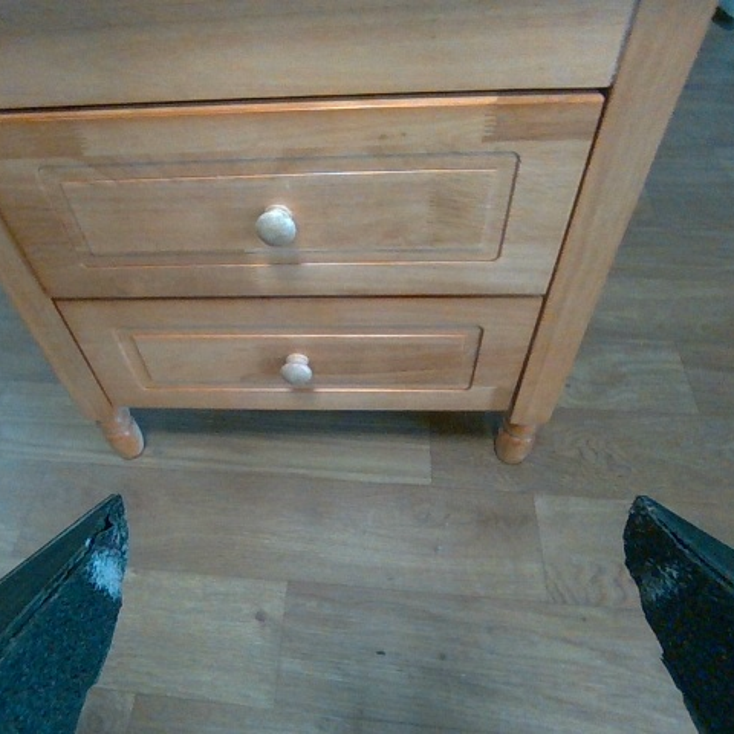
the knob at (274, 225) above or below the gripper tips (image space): above
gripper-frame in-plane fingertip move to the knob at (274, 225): left by 3 cm and down by 4 cm
